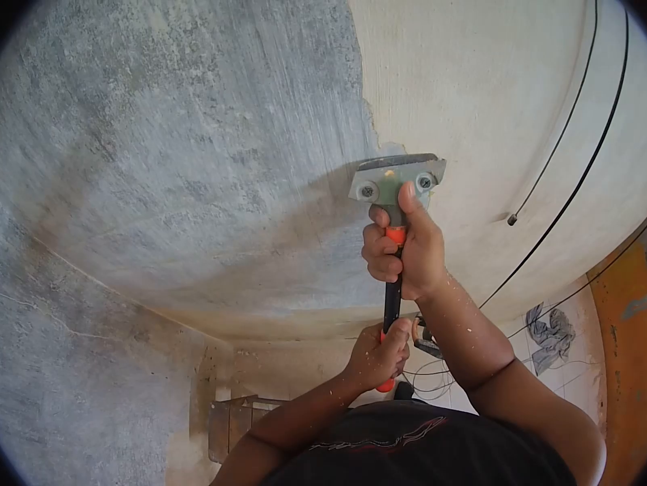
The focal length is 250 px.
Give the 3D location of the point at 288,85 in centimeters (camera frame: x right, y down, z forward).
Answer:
(-2.8, -12.5, 16.9)

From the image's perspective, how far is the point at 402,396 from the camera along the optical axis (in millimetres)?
1147

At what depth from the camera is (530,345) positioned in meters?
1.155

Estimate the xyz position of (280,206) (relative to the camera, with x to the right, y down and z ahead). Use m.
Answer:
(-0.053, -0.045, 0.302)

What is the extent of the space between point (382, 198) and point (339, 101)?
0.334ft

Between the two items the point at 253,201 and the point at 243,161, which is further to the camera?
the point at 253,201

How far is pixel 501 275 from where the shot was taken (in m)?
0.526

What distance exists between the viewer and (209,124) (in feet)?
0.631

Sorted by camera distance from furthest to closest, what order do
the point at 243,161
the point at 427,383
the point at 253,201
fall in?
the point at 427,383
the point at 253,201
the point at 243,161

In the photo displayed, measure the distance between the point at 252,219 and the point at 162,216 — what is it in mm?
141

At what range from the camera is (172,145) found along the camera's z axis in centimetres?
20.6

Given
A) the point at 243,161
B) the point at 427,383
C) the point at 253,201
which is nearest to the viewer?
the point at 243,161

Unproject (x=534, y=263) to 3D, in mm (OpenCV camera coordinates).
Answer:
(613, 54, 527)

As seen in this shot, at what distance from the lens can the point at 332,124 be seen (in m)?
0.203

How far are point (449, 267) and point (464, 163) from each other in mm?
308

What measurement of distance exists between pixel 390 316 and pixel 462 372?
5.86 inches

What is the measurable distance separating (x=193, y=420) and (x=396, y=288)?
1.227 m

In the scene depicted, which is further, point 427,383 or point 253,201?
point 427,383

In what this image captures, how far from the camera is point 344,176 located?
0.260 metres

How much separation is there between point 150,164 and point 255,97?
149 mm

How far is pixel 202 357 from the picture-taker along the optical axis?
1.067 metres

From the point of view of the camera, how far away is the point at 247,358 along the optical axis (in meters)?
1.325
